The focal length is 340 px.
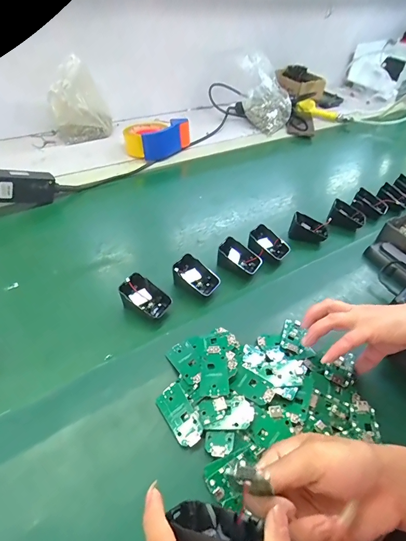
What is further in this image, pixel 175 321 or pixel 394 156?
pixel 394 156

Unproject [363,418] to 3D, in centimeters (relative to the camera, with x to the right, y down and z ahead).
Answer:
(18.3, 16.9, 38.5)

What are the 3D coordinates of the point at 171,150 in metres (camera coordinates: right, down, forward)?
(-0.075, -0.284, 0.801)

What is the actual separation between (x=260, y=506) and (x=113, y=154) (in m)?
0.750

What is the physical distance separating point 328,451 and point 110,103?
1291 millimetres

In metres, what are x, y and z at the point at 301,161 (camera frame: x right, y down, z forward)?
(0.294, -0.325, 1.002)

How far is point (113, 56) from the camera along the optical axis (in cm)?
111.5

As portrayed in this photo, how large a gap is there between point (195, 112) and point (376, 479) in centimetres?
101.7

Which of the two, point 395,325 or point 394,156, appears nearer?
point 395,325

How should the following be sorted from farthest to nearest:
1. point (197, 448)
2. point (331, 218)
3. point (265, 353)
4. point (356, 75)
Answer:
point (356, 75), point (331, 218), point (265, 353), point (197, 448)

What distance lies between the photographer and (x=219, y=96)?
3.511 feet

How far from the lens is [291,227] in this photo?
623 millimetres

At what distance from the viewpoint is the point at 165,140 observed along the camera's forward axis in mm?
778

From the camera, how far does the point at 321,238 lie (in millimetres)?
609

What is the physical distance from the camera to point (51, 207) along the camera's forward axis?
640 mm

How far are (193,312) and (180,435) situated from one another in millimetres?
179

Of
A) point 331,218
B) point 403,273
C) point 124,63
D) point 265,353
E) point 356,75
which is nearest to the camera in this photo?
point 265,353

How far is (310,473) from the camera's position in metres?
0.247

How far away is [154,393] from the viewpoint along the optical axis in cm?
38.4

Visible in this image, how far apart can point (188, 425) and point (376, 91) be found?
4.441 ft

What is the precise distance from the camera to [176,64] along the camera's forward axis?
1.058 meters

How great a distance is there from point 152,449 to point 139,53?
1.169m
